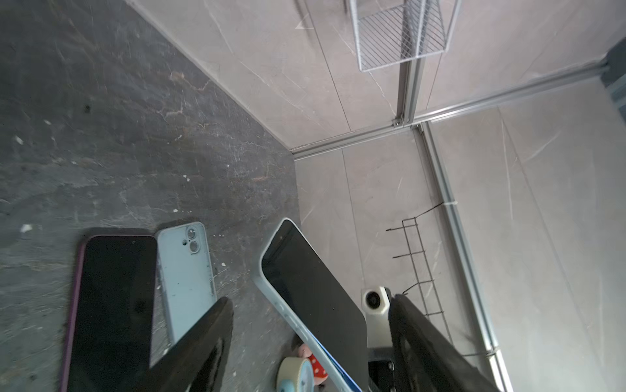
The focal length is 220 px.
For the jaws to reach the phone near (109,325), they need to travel 19.6 cm left, 12.2 cm down and 7.5 cm forward.
